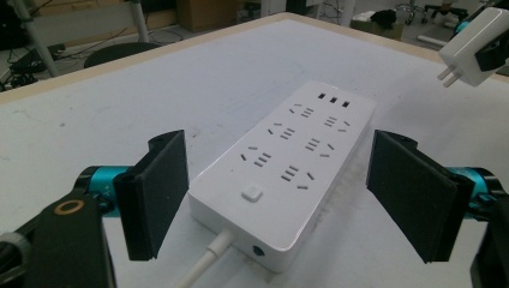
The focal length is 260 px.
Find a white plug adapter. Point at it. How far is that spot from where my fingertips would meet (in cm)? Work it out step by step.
Where the fingertips would meet: at (276, 161), depth ≈ 11.4 cm
White plug adapter: at (258, 195), depth ≈ 18.3 cm
Forward = object depth − fingertip depth = 18.3 − 11.4 = 6.9 cm
Right of the fingertips ≈ -0.7 cm
Down from the fingertips ≈ 2.8 cm
Straight-line distance = √(forward² + right² + down²) = √(6.9² + (-0.7)² + 2.8²) = 7.5 cm
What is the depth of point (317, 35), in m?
0.537
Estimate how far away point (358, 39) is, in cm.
53.1
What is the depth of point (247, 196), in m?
0.182
